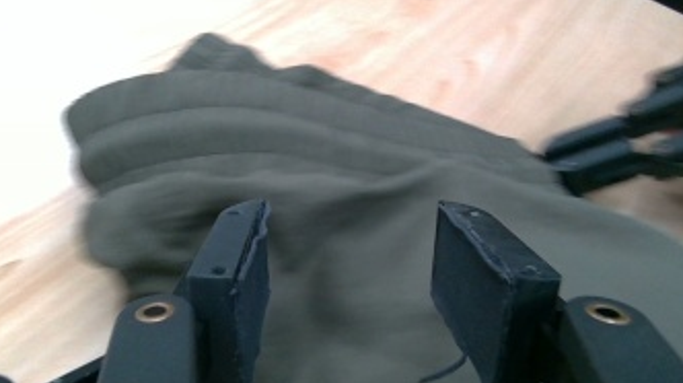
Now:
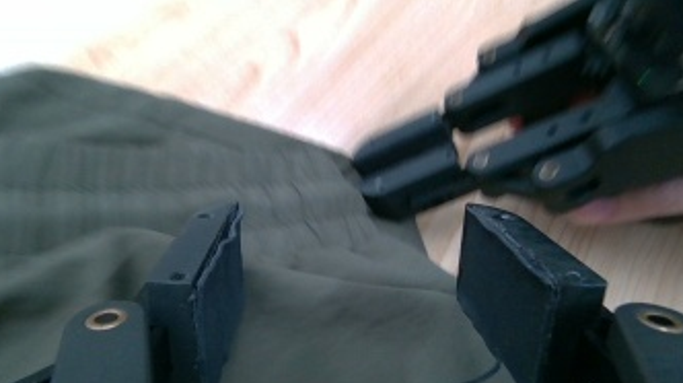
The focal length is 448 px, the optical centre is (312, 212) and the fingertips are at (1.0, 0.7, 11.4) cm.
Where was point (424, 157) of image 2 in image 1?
[605, 147]
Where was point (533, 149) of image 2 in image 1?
out of view
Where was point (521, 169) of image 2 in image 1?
out of view
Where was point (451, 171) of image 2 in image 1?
[630, 160]
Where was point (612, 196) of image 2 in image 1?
out of view
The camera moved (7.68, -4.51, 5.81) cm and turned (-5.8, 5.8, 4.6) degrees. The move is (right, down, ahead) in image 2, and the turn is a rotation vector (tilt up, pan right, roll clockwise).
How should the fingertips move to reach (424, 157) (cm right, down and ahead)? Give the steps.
Same point in image 1: (605, 147)
Lens distortion: small
Corrected for the turn = (605, 147) rotated by (5.8, -5.8, -4.6) degrees = (542, 84)
Parallax in x = 542 - 424 = 118 px
Pixels from centre = 542 - 312 = 230 px
Depth = (focal length × move right - pixels from centre × move ahead) / parallax = (448 × 7.68 - 230 × 5.81) / 118 = (3440.64 - 1336.3) / 118 = 2104.34 / 118 = 17.8 cm
Right of the camera = (x - centre x) × depth / focal length = (424 - 312) × 17.8 / 448 = 4.5 cm
Down from the camera = (y - centre y) × depth / focal length = (157 - 212) × 17.8 / 448 = -2.2 cm
Offset = (right, down, depth) - fingertips = (4.5, -2.2, 17.8) - (1.0, 0.7, 11.4) = (3.5, -2.9, 6.4) cm
Between the fingers? no
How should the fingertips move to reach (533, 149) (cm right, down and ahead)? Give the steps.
Same point in image 1: out of view, so can't triangulate
Depth by eye ≈ 14.3 cm
Right of the camera = (x - centre x) × depth / focal length = (533 - 312) × 14.3 / 448 = 7.1 cm
Down from the camera = (y - centre y) × depth / focal length = (149 - 212) × 14.3 / 448 = -2.0 cm
Offset = (right, down, depth) - fingertips = (7.1, -2.0, 14.3) - (1.0, 0.7, 11.4) = (6.1, -2.7, 2.9) cm
Between the fingers? no
